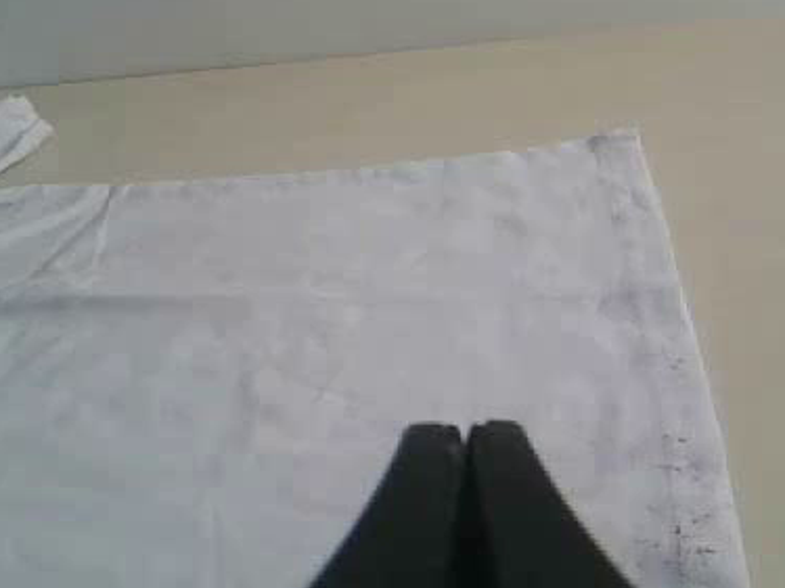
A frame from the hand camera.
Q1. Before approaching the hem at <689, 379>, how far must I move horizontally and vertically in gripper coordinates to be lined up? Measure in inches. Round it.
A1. Shift 3 in right and 5 in down.

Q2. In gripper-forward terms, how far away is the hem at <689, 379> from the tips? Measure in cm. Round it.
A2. It's 24 cm.

